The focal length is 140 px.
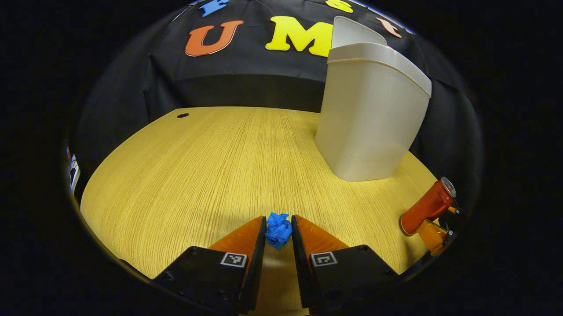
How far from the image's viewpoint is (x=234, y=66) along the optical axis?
20.85 inches

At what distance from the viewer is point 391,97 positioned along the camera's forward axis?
0.522ft

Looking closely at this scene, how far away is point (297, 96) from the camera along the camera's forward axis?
0.683 metres

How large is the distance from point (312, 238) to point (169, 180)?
279 mm

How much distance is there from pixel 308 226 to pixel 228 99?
0.746 metres

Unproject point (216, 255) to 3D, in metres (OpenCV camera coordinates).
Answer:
(-0.039, 0.067, 0.060)

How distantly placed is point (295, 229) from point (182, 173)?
253 millimetres

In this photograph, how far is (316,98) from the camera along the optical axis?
696 millimetres

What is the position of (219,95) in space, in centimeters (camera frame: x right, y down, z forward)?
(-32.1, -38.9, 61.8)

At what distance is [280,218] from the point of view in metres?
0.140

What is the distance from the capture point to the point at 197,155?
297 mm

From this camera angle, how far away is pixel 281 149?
1.173 feet

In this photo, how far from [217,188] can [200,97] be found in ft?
2.196

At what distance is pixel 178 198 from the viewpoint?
0.620 ft

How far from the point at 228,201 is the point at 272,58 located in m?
0.726

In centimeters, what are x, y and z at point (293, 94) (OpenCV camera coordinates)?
(6.9, -39.6, 67.3)

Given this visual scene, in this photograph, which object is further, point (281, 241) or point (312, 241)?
point (281, 241)

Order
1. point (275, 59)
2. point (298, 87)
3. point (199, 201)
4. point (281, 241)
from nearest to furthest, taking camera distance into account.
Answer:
1. point (281, 241)
2. point (199, 201)
3. point (275, 59)
4. point (298, 87)

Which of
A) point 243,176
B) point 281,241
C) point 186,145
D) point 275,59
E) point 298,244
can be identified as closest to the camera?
point 298,244

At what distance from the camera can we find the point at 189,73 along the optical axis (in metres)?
0.487

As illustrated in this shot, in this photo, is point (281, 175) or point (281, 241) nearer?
point (281, 241)

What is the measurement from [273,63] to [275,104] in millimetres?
257

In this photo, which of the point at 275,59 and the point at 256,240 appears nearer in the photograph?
the point at 256,240
